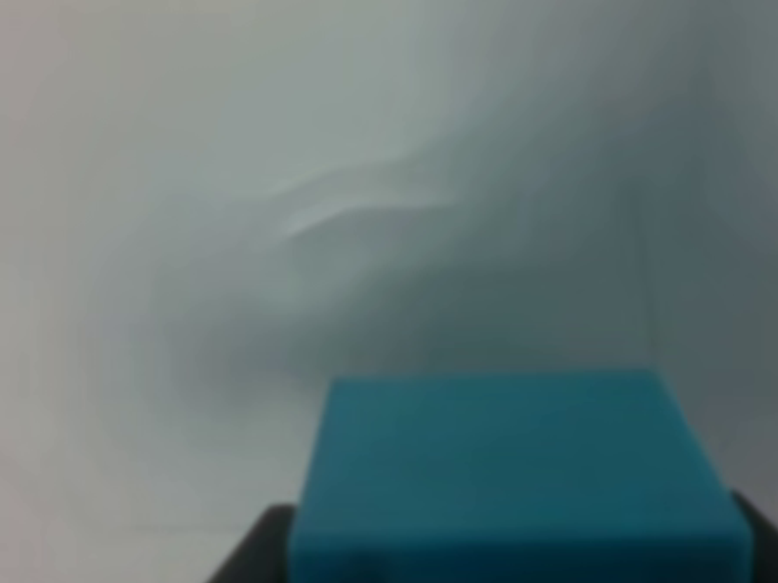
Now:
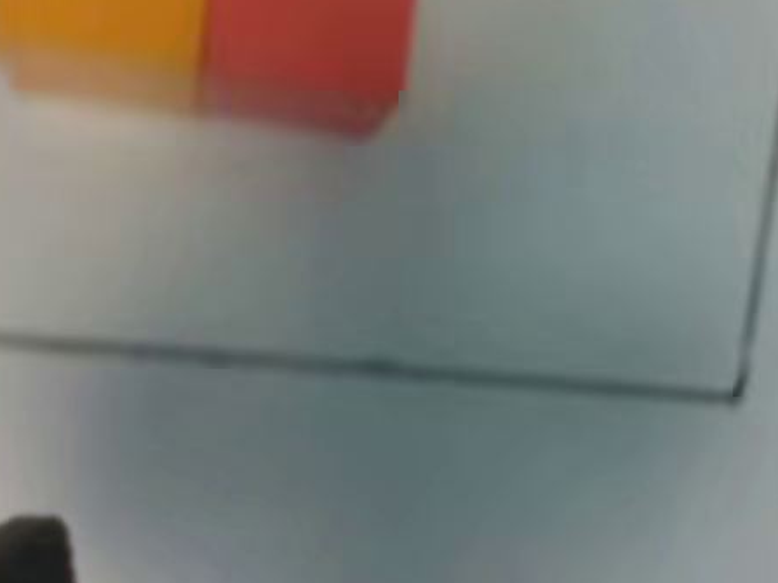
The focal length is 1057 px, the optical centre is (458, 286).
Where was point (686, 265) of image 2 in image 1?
out of view
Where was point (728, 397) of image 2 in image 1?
out of view
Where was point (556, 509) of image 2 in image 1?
out of view
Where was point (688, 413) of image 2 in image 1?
out of view
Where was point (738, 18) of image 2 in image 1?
out of view
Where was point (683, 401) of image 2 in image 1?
out of view
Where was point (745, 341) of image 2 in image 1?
out of view
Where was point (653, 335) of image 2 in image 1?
out of view
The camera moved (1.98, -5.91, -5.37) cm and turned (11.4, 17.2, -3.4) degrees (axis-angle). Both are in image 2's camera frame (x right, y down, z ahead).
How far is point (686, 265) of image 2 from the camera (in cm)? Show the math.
Match in image 1: out of view, so can't triangulate
Depth ≈ 25.9 cm
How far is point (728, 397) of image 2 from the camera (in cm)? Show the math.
Match in image 1: out of view, so can't triangulate
Depth ≈ 26.1 cm
